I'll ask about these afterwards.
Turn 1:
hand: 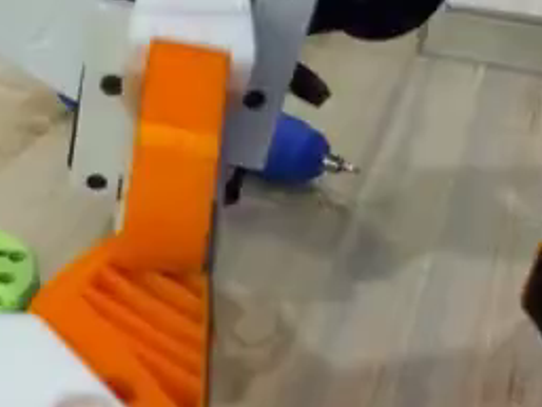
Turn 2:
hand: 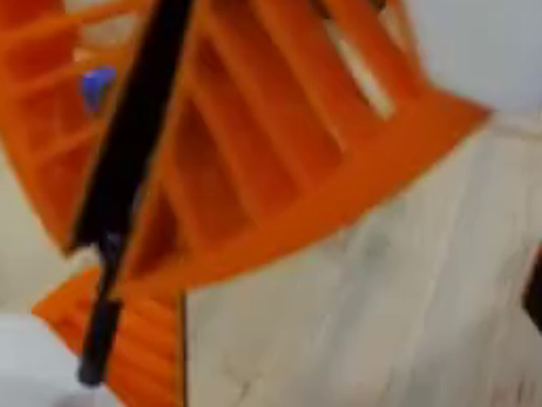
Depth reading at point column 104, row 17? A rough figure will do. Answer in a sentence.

Relative to the camera, point column 104, row 17 sits at a depth of 5 inches.

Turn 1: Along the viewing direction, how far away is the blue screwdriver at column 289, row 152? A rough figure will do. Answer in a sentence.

The blue screwdriver at column 289, row 152 lies at roughly 20 inches from the camera.

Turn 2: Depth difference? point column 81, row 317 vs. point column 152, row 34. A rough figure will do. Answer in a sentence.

The front-to-back separation from point column 152, row 34 back to point column 81, row 317 is 2 inches.

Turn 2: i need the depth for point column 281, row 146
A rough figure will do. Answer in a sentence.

Measured from the camera, point column 281, row 146 is 4 inches away.

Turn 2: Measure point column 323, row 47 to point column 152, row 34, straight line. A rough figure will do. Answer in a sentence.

Point column 323, row 47 and point column 152, row 34 are 1 inch apart.

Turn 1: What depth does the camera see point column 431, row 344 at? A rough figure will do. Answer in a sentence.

In camera coordinates, point column 431, row 344 has a depth of 17 inches.

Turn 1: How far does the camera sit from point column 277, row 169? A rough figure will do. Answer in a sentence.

The picture puts point column 277, row 169 at a depth of 20 inches.

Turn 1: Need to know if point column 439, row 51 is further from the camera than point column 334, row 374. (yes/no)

yes

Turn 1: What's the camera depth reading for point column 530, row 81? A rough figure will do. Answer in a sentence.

The range from the camera to point column 530, row 81 is 29 inches.

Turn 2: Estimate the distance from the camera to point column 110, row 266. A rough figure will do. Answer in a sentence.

Relative to the camera, point column 110, row 266 sits at a depth of 5 inches.

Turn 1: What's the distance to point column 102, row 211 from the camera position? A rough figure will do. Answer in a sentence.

Relative to the camera, point column 102, row 211 sits at a depth of 19 inches.

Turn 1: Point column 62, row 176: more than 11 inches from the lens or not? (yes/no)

yes

